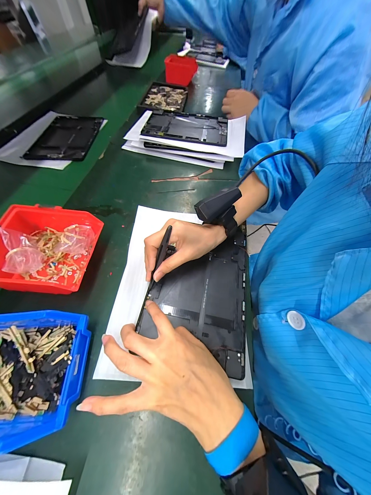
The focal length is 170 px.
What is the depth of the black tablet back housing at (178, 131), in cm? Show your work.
Edge pixels: (145, 124), (227, 133)
Real size ≈ 24.1 cm
Size in the image = sqrt((227 - 145)^2 + (133 - 124)^2) = 82 px
Depth = focal length * real size / size in the image = 170 * 24.1 / 82 = 50.0 cm
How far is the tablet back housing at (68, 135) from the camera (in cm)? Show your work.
Edge pixels: (23, 157), (104, 118)
Real size ≈ 26.8 cm
Size in the image = sqrt((104 - 23)^2 + (157 - 118)^2) = 90 px
Depth = focal length * real size / size in the image = 170 * 26.8 / 90 = 50.6 cm
